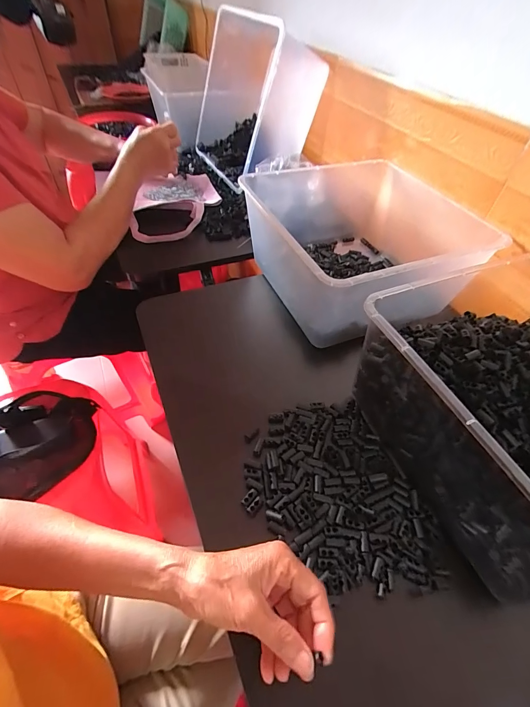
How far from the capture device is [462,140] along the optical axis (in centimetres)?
49.4

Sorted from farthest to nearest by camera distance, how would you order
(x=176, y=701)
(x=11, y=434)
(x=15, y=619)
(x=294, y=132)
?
1. (x=294, y=132)
2. (x=11, y=434)
3. (x=176, y=701)
4. (x=15, y=619)

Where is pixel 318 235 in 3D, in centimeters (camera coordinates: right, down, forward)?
(12.0, -26.7, 75.7)

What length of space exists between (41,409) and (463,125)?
89.6 cm

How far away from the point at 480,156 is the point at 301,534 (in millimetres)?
553

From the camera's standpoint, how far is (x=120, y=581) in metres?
0.270

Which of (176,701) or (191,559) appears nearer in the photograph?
(191,559)

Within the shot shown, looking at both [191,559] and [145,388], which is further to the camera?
[145,388]

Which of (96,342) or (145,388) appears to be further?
(145,388)

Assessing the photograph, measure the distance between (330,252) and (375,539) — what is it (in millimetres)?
515

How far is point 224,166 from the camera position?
0.875 meters

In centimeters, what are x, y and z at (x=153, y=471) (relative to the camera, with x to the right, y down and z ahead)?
(-38.7, 40.6, 115.6)

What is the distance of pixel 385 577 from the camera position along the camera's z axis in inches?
12.14

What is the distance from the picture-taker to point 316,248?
65.2 cm

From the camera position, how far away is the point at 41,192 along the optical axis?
0.661m

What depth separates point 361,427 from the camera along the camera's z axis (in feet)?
1.328

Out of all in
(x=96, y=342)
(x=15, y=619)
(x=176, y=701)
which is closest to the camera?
(x=15, y=619)

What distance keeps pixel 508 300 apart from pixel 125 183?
70.8cm

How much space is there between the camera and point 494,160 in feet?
1.510

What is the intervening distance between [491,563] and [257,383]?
321mm

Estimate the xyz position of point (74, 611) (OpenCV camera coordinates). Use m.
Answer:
(-0.213, 0.289, 0.375)

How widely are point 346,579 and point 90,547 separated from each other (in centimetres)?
22.5

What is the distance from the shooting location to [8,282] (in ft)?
2.121
